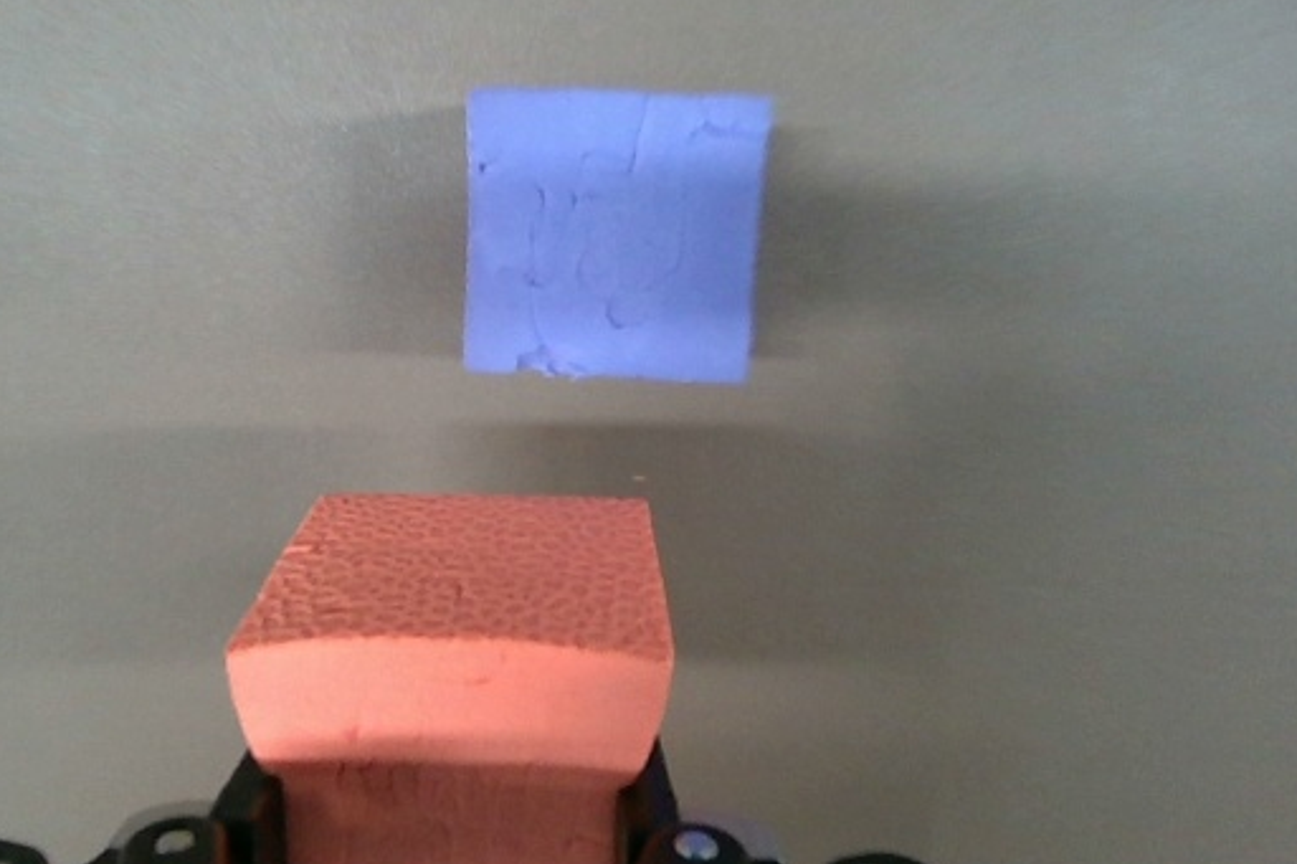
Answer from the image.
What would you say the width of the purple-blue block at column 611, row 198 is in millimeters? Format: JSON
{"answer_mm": 60}
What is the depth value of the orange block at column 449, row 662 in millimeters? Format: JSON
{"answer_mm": 133}
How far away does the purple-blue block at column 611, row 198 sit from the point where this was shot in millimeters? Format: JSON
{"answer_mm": 201}
